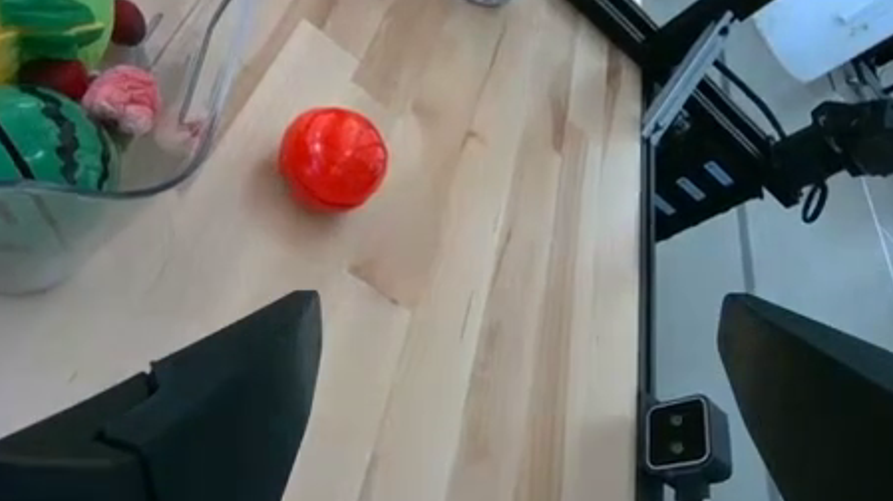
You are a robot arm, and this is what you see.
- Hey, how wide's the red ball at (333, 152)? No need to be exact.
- approximately 5 cm
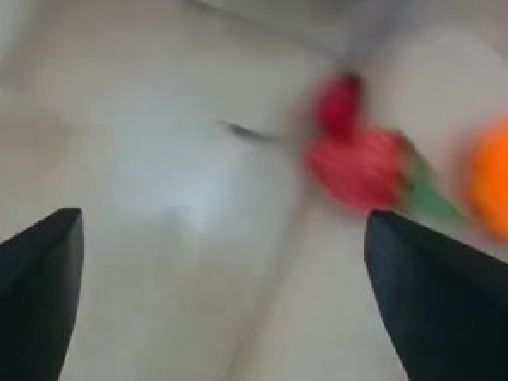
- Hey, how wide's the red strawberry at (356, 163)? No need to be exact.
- approximately 3 cm
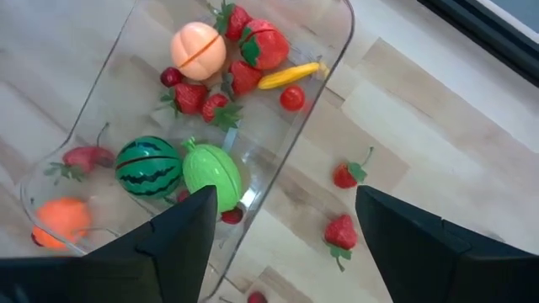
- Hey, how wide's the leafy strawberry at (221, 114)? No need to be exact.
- approximately 4 cm
